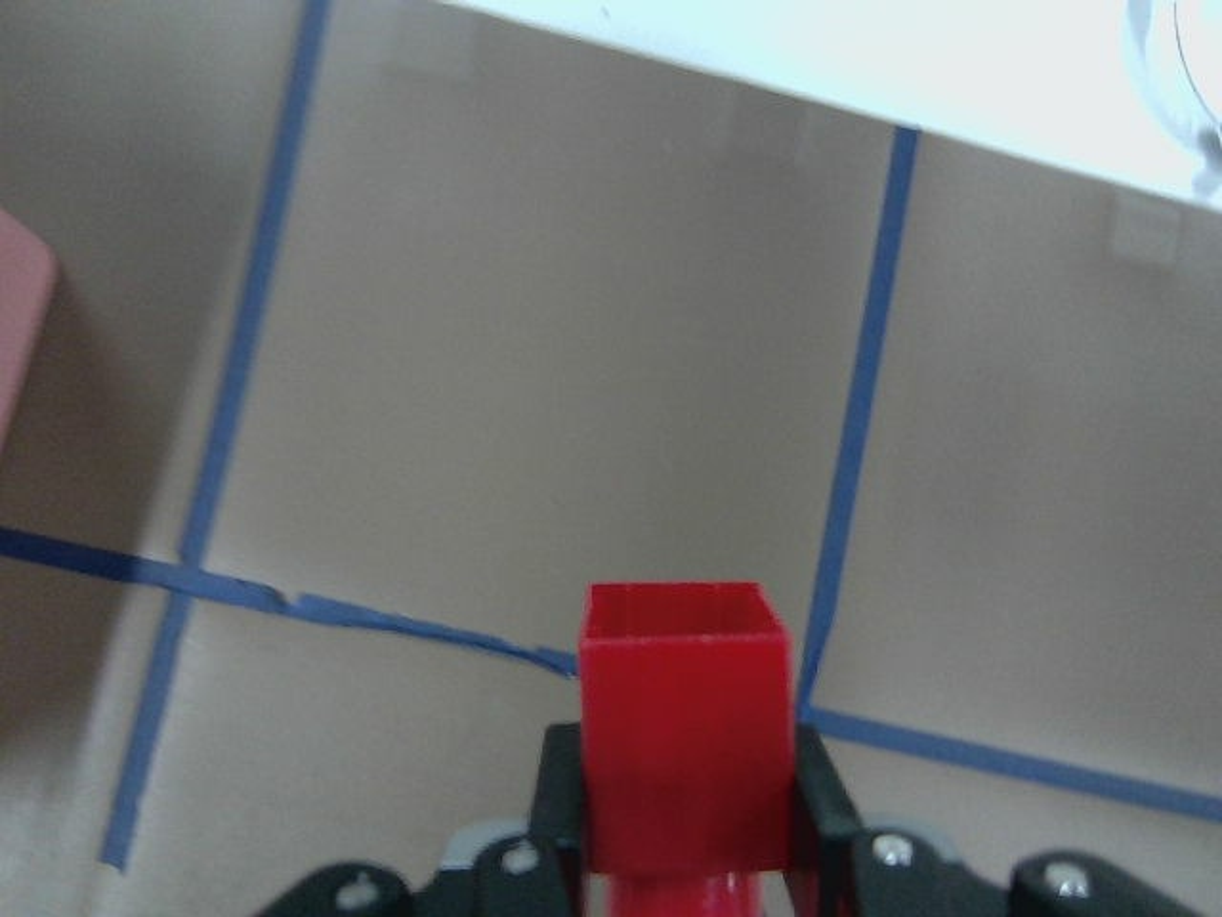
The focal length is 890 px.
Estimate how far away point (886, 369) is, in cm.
39.6
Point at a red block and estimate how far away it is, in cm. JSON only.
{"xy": [684, 660], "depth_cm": 13.6}
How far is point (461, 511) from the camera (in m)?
0.38
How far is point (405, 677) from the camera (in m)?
0.36
